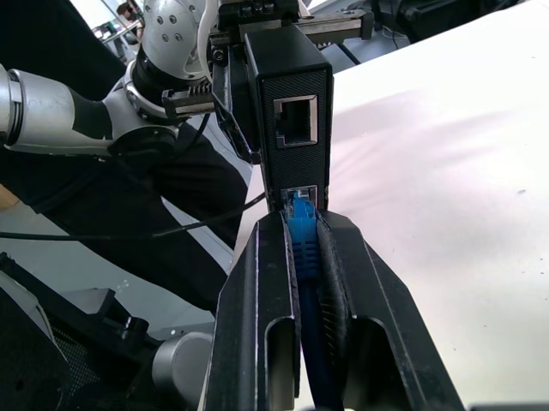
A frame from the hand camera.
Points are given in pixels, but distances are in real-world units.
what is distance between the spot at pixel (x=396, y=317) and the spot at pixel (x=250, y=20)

Between the spot at pixel (x=396, y=317) and the spot at pixel (x=250, y=20), the distance is 12.5 centimetres.

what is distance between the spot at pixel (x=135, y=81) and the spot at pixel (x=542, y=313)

Between the spot at pixel (x=135, y=81) and the spot at pixel (x=542, y=313), the distance is 32.3 centimetres.

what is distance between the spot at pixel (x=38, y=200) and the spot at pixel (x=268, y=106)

Between the spot at pixel (x=38, y=200) and the spot at pixel (x=268, y=106), the distance is 65.0 centimetres.

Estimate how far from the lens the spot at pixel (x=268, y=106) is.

The depth of the spot at pixel (x=268, y=106) is 8.9 centimetres.

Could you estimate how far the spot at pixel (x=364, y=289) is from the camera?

The camera is separated from the spot at pixel (x=364, y=289) by 6.4 centimetres.

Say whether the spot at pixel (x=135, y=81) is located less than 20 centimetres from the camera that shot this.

no

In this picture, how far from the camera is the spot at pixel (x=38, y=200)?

In camera coordinates, the spot at pixel (x=38, y=200) has a depth of 59.3 centimetres.

